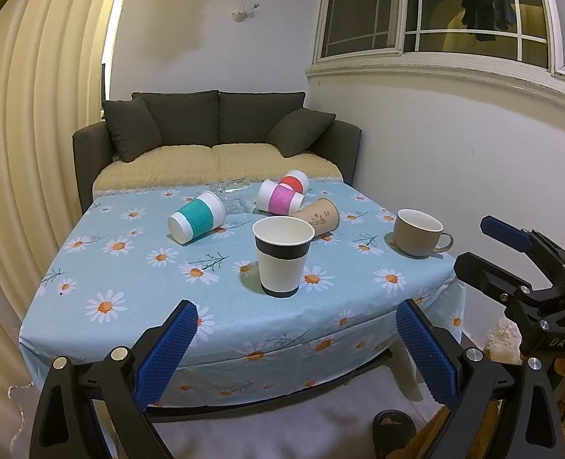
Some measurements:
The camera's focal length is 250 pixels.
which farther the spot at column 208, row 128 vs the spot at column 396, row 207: the spot at column 208, row 128
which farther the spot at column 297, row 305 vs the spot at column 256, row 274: the spot at column 256, row 274
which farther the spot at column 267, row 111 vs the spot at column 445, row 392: the spot at column 267, row 111
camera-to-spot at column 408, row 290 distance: 37.0 centimeters
